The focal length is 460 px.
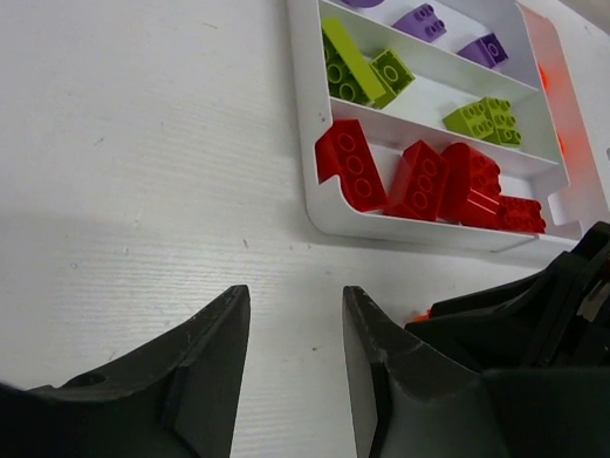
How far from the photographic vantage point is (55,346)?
201mm

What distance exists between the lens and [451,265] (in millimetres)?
351

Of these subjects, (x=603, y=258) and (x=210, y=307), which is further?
(x=603, y=258)

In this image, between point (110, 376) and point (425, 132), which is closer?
point (110, 376)

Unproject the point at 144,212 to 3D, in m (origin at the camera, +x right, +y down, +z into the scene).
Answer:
(-0.083, -0.008, 0.241)

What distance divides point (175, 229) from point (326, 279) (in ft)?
0.32

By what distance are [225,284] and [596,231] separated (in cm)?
19.5

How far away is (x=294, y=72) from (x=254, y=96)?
4.0 cm

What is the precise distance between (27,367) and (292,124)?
0.21m

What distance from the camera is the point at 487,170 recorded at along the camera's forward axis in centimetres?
34.3

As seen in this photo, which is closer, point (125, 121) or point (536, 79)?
point (125, 121)

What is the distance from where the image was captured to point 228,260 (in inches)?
10.09

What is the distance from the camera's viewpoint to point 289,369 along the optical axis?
25.4 centimetres

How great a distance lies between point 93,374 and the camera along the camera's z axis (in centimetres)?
7.8

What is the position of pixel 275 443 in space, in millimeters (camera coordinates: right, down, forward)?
(-15, 112, 236)

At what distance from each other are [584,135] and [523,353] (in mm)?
330

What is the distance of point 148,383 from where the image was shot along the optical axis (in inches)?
2.80

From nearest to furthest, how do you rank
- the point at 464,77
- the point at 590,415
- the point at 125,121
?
1. the point at 590,415
2. the point at 125,121
3. the point at 464,77

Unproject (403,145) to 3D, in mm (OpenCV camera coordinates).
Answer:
(76, -64, 351)

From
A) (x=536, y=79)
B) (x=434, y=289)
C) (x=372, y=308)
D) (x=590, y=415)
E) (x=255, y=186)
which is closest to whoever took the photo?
(x=590, y=415)

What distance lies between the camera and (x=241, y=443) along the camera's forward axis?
0.746ft

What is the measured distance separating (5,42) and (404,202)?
0.24 m

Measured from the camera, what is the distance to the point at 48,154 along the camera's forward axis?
226 millimetres
